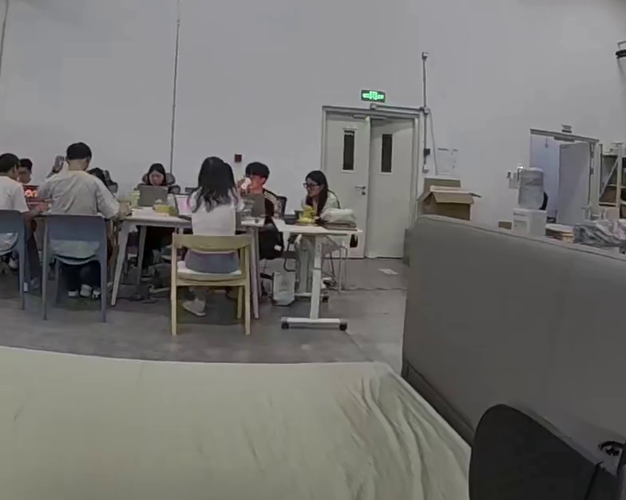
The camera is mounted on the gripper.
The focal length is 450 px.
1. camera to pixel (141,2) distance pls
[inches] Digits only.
208.7
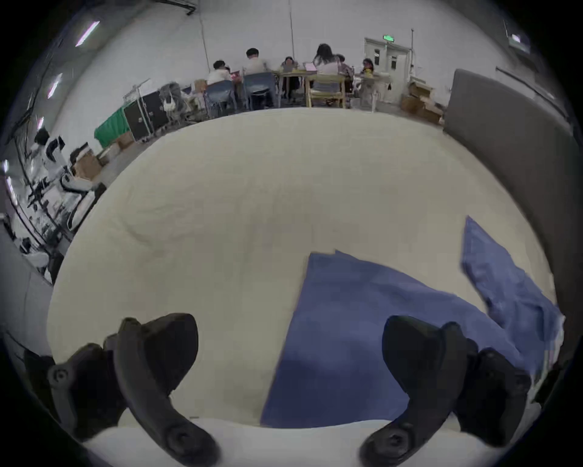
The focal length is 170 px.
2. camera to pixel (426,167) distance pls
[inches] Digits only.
14.4
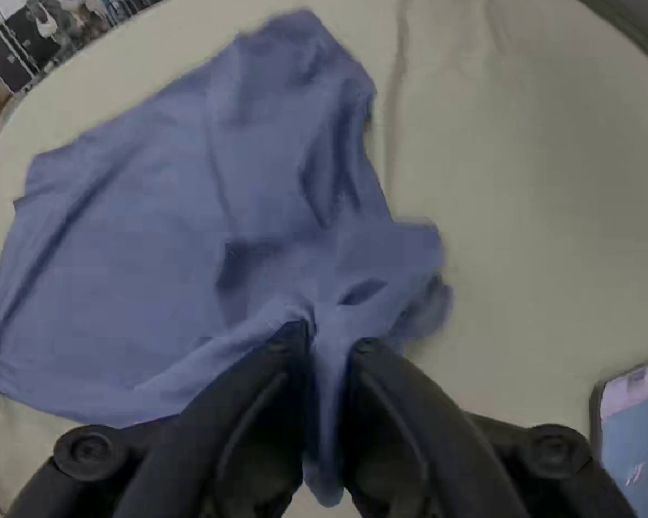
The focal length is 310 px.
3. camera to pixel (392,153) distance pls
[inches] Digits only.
10.5
